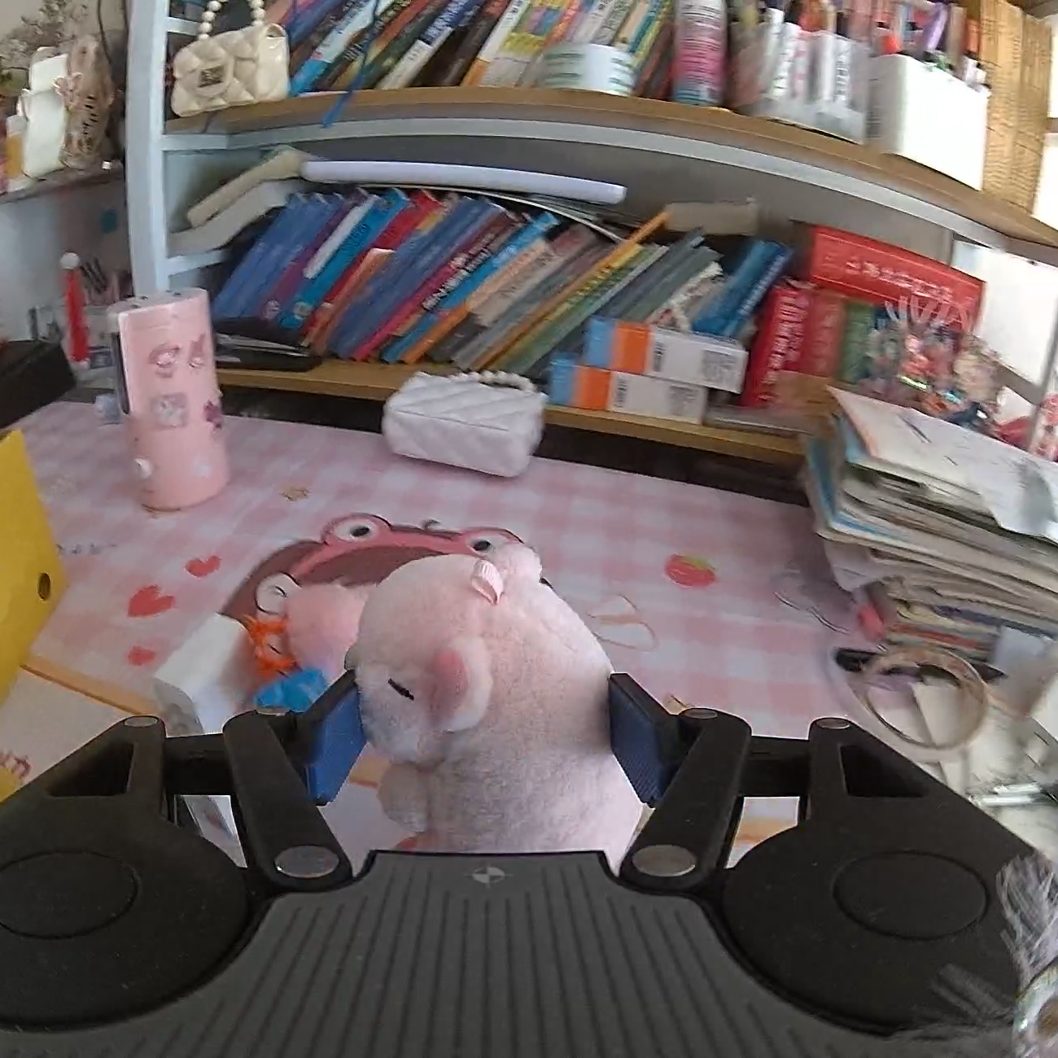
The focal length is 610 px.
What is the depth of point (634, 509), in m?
0.480
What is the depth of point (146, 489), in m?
0.427
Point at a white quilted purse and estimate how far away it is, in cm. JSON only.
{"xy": [476, 420], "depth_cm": 48.0}
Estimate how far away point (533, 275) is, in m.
0.559
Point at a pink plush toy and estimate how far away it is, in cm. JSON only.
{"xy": [481, 677], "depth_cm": 11.8}
